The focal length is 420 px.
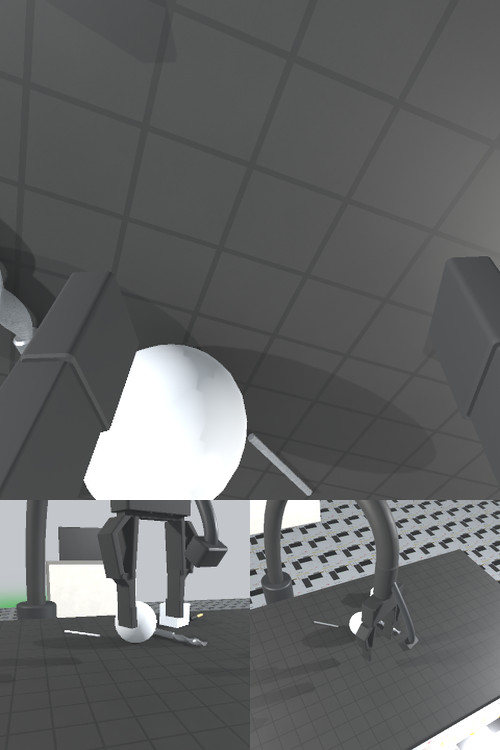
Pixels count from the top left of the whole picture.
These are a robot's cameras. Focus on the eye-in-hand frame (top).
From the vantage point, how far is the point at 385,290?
0.17m

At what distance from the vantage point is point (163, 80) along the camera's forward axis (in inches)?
5.11

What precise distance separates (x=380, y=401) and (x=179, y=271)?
4.94 inches

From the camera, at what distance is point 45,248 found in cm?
16.8

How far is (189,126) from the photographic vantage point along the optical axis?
137 mm

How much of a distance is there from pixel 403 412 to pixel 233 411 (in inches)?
4.16

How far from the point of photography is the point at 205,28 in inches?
4.76

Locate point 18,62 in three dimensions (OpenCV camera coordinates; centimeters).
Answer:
(-6.9, -5.6, 13.0)

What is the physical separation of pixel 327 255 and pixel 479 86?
7.7 cm

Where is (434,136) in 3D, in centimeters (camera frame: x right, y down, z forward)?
(6.1, -3.8, 13.3)

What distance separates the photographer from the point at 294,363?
0.20 m

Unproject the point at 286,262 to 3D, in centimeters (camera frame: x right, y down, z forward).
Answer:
(1.4, 0.5, 16.5)

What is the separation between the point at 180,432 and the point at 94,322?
0.251 feet

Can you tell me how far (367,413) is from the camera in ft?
0.71

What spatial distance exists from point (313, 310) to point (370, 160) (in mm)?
70

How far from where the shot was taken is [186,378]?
0.16 metres

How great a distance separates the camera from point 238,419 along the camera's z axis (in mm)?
162
